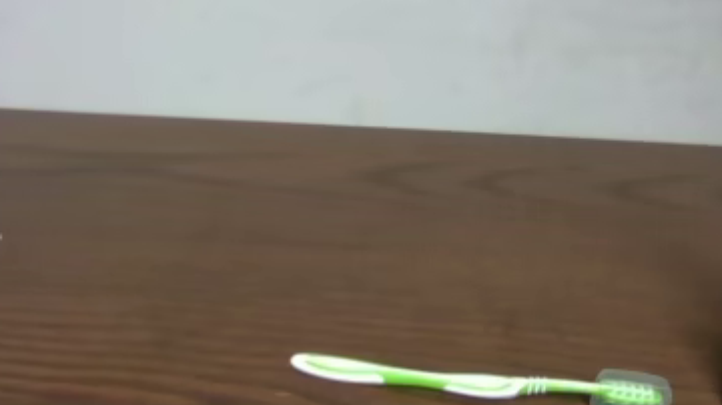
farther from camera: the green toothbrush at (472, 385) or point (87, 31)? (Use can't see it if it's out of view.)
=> Looks like point (87, 31).
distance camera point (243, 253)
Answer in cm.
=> That's 44.5 cm.
